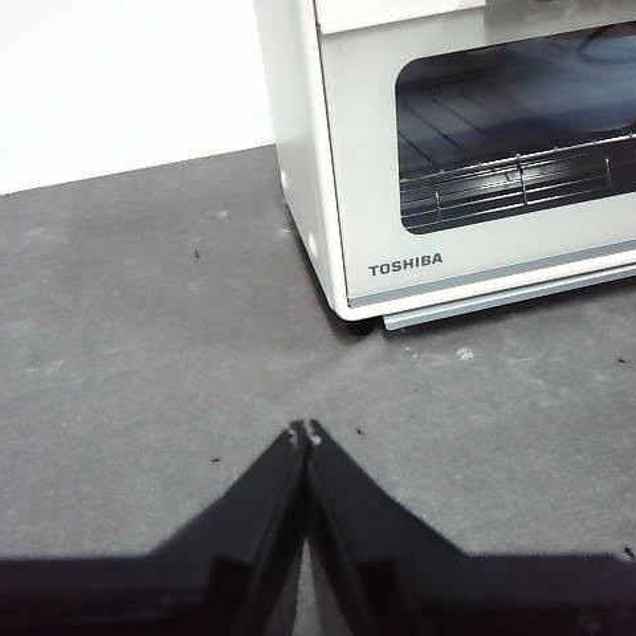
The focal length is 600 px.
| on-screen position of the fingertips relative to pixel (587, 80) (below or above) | Below |
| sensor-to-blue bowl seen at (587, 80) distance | 0.296 m |
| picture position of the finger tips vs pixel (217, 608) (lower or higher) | Higher |
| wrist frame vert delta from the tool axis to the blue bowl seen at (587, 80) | Up by 0.077 m |
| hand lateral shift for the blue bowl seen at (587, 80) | Right by 0.138 m |
